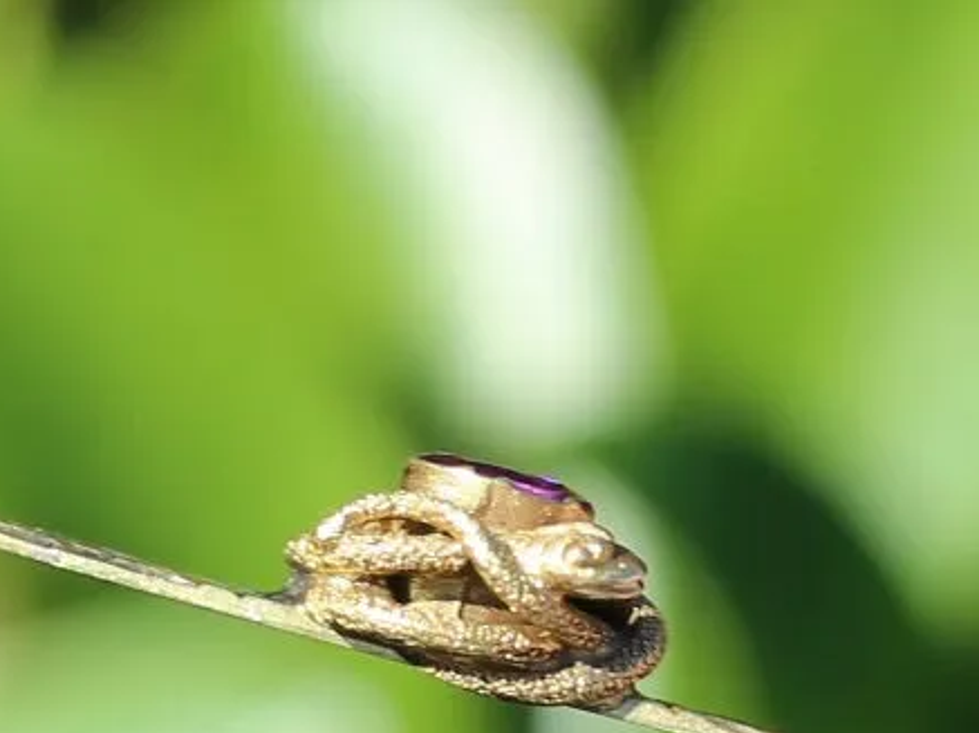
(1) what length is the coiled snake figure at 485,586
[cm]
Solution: 1.3 centimeters
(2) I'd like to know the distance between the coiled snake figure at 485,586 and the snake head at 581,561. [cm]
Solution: 0.4 centimeters
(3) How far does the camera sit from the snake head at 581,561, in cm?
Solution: 11.5 centimeters
